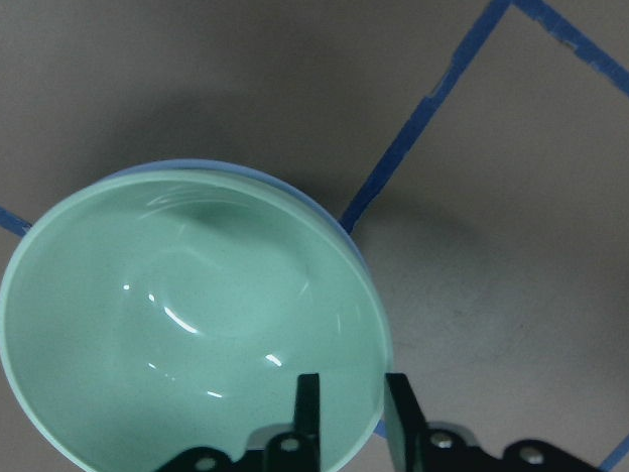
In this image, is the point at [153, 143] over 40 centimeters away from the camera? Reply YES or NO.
NO
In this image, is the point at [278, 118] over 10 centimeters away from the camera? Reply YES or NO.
YES
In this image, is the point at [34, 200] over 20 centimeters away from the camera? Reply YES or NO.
YES
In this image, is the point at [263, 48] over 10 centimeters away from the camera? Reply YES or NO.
YES
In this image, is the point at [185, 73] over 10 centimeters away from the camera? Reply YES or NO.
YES
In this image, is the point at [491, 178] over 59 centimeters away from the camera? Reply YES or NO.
NO
